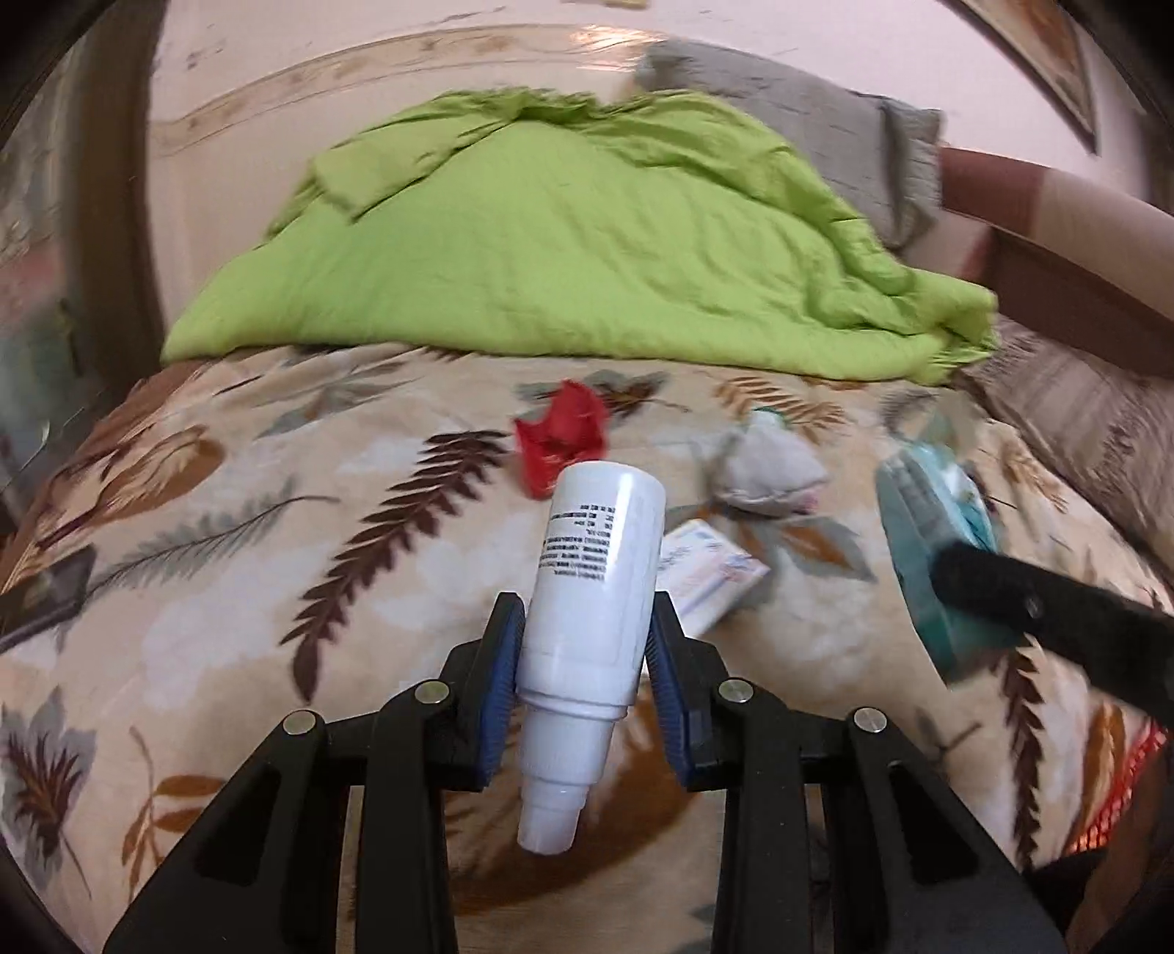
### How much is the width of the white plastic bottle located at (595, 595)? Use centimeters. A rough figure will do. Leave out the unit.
3

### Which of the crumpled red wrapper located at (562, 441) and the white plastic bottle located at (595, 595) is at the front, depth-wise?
white plastic bottle

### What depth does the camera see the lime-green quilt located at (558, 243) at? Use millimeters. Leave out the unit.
493

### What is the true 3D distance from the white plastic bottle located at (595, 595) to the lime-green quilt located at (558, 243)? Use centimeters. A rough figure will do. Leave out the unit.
51

